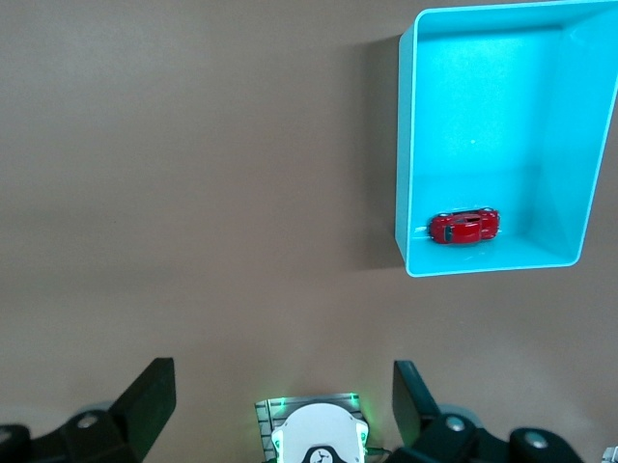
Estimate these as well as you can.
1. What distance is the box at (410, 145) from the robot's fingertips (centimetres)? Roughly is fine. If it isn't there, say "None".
36 cm.
